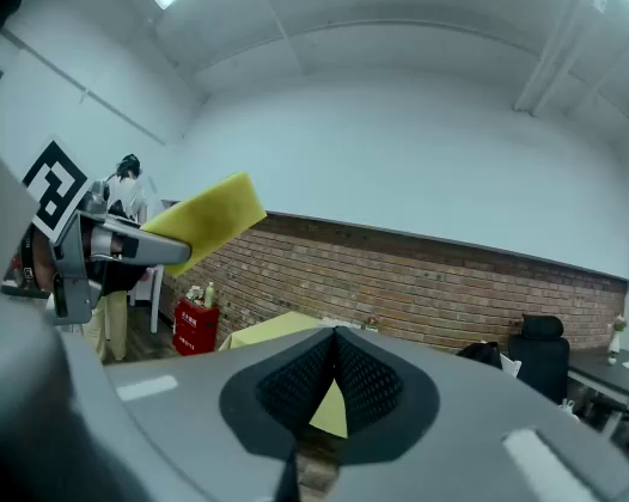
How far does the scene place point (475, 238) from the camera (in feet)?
2.712

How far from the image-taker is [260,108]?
158.7 centimetres

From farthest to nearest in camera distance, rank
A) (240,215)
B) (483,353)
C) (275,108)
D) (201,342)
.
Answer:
(275,108) → (201,342) → (483,353) → (240,215)

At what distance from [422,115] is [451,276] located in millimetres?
1214

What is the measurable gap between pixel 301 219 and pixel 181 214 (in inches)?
47.76

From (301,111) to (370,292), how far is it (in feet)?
5.317

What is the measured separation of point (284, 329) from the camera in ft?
3.061

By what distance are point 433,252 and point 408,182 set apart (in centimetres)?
49.1

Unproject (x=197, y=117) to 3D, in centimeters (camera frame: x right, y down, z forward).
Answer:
(-174.5, -188.2, 204.8)

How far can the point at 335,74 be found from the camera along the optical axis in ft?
4.389

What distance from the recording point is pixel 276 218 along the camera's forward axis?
1.456m

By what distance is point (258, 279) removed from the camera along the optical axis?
1.429 meters

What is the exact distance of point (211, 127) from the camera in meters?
1.846

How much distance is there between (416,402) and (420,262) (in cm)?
120.0

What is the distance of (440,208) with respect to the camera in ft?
3.025

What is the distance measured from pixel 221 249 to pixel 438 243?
1.771 meters

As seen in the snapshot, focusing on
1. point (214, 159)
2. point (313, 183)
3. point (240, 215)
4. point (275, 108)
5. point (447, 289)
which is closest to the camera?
point (240, 215)

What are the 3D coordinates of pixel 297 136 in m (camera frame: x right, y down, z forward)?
(-0.162, -0.942, 1.350)

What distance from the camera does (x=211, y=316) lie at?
1450 millimetres

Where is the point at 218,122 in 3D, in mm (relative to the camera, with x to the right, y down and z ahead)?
(-1213, -1532, 1811)

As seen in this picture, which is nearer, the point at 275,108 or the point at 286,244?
the point at 286,244

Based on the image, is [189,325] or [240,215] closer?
[240,215]

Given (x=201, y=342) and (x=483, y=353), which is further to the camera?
(x=201, y=342)
